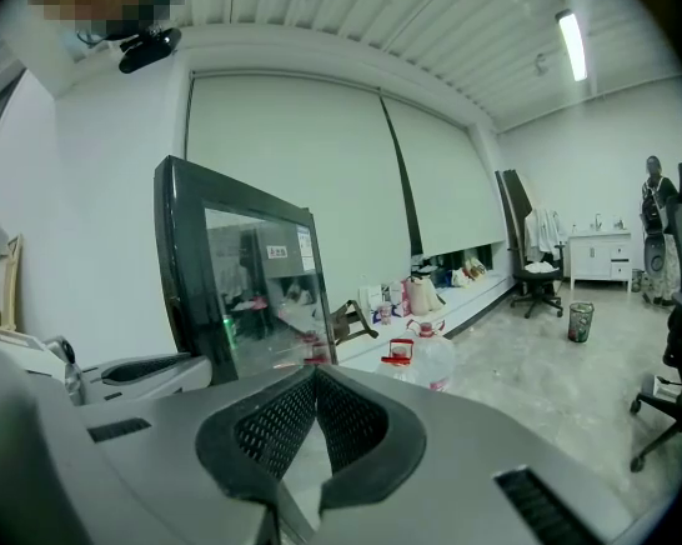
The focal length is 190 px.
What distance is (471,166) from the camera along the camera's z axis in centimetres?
219.8

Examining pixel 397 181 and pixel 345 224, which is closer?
pixel 345 224

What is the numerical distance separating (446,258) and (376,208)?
1274mm

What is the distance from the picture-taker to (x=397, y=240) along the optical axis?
159.7cm

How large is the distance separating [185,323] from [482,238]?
2.948 metres

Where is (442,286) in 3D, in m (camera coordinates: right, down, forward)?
(1.158, 0.159, 2.042)

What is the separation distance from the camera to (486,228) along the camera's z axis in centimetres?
227.1

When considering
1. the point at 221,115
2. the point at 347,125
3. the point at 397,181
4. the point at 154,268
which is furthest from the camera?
the point at 397,181

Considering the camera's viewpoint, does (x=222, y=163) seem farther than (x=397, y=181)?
No

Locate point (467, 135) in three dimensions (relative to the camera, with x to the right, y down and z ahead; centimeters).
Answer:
(198.5, -206.7, 228.0)

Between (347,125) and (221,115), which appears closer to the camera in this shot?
(221,115)

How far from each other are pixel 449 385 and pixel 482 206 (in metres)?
2.428

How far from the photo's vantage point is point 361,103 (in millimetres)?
1480

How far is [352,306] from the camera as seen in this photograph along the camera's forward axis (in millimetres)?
1309

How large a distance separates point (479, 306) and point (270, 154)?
2.428 meters

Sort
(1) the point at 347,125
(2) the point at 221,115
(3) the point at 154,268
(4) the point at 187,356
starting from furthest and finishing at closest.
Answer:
(1) the point at 347,125, (2) the point at 221,115, (3) the point at 154,268, (4) the point at 187,356

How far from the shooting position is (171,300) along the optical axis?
0.142m

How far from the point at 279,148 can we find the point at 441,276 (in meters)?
2.052

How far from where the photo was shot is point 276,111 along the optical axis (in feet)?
3.708

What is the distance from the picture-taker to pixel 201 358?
5.40 inches

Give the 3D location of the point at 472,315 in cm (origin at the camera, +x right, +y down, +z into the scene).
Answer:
(139.6, 44.3, 178.9)

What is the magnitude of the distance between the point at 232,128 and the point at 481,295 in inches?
108.33

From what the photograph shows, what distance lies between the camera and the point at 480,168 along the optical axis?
2310 millimetres
